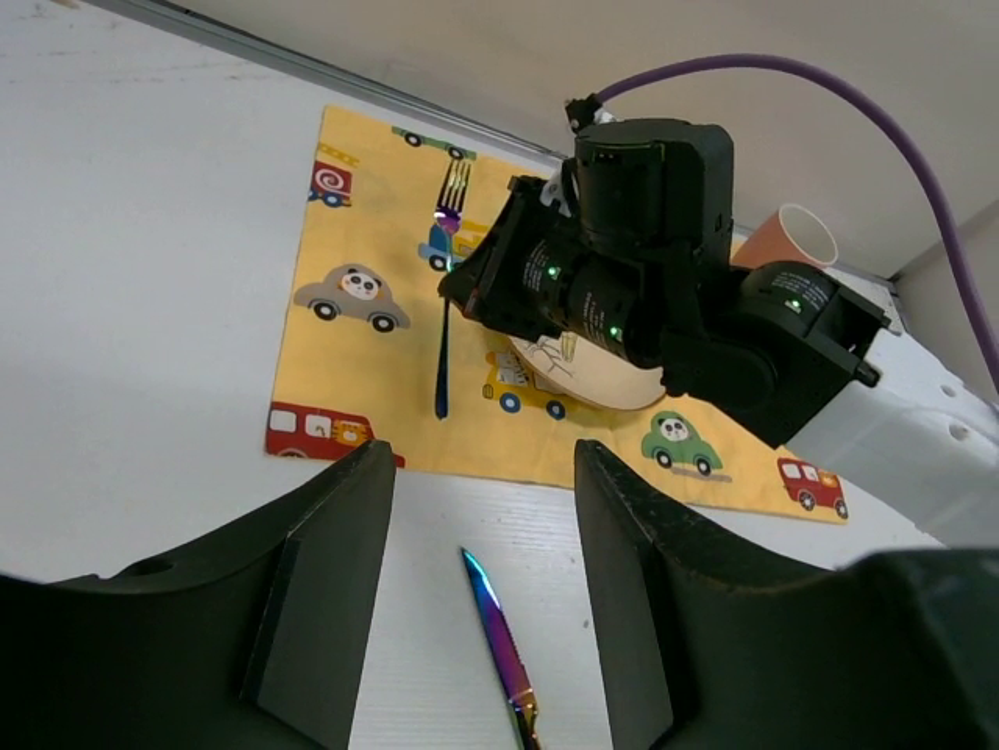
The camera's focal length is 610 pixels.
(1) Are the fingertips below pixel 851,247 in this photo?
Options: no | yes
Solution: yes
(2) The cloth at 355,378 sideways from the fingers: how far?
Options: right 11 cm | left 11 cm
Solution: left 11 cm
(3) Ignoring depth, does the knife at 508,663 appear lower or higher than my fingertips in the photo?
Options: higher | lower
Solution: lower
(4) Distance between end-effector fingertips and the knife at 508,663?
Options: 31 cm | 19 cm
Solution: 31 cm
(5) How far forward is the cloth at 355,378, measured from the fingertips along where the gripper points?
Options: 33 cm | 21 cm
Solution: 21 cm
